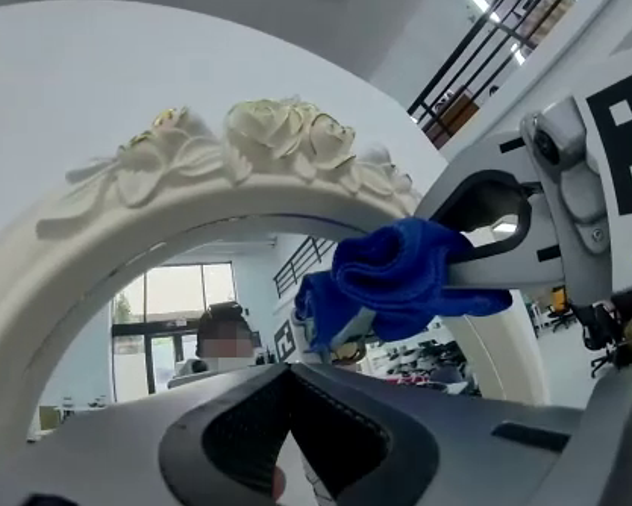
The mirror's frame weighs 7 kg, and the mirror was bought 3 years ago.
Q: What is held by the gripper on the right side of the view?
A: A blue cloth.
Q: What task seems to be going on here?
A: The mirror seems to be being wiped with a cloth.
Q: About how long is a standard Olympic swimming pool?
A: A standard Olympic swimming pool is 50 metres long.
Q: Estimate the distance between the camera and the spot at pixel (284, 126). Answer in a sentence.
A: The spot at pixel (284, 126) appears at a camera distance of 14.1 centimetres.
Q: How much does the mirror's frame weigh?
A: The mirror's frame weighs 7 kg.
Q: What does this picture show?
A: A robot gripper holds a blue cloth in front of a mirror with a cream frame decorated with carved roses, which reflects a room with large windows.
Q: Camera distance of the spot at pixel (165, 234)? Answer in a sentence.
A: The distance from the camera to the spot at pixel (165, 234) is 11.6 centimetres.
